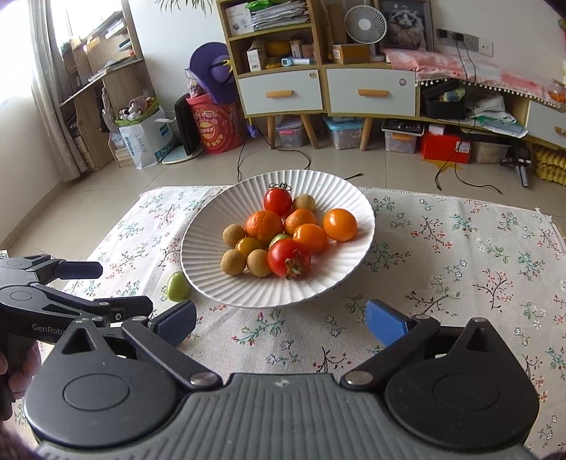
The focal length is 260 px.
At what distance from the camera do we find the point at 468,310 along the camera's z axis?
0.659 feet

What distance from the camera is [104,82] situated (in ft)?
3.667

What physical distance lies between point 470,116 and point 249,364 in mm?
1149

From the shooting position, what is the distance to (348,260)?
0.227 metres

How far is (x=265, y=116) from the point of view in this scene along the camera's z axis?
1.101 m

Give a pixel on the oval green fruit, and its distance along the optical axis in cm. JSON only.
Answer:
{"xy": [177, 286], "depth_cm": 26.7}

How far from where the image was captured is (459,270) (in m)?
0.236

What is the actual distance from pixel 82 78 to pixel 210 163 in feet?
5.441

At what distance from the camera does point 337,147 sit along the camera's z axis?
1.145 metres

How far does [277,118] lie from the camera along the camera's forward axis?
1.159 metres

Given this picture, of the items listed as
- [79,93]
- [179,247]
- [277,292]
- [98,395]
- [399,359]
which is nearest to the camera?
[98,395]

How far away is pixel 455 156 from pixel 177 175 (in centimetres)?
134.3

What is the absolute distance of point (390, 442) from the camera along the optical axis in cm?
3.5

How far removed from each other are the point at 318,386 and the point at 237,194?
30.9cm

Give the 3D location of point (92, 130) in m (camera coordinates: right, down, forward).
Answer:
(-1.514, -0.887, 1.573)

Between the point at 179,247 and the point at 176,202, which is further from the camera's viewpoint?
the point at 176,202

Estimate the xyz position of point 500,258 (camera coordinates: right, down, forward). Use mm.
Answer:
(258, 21, 228)

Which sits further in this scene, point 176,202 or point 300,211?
point 176,202
